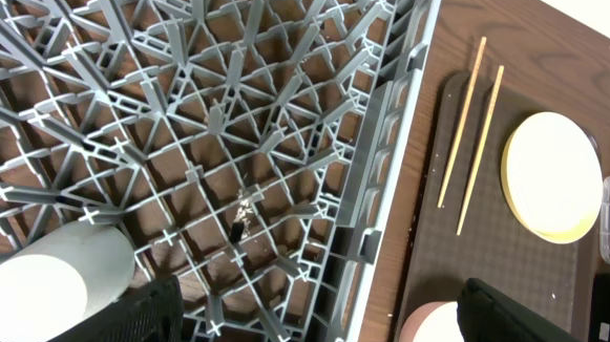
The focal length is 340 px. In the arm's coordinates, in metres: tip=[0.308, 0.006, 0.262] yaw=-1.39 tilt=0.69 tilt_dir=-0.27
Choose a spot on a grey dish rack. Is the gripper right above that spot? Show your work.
Grey dish rack: at (198, 105)
Where the gripper would land: (231, 244)
Error right in the image ≈ -0.039 m
Error up in the image ≈ 0.137 m
Image right, in the arm's axes = (cos(yaw), sin(yaw)) = (cos(-1.39), sin(-1.39)) = (0.180, -0.984)
Image up, in the arm's axes = (-sin(yaw), cos(yaw)) = (0.984, 0.180)
Move = error right × image right + error up × image up = -0.039 × (0.180, -0.984) + 0.137 × (0.984, 0.180) = (0.128, 0.063) m
Target = tip + move = (0.308, 0.006) + (0.128, 0.063) = (0.436, 0.069) m
Distance to move = √(0.128² + 0.063²) = 0.143 m
Lined up (within 0.02 m)? 0.143 ≥ 0.02, so no
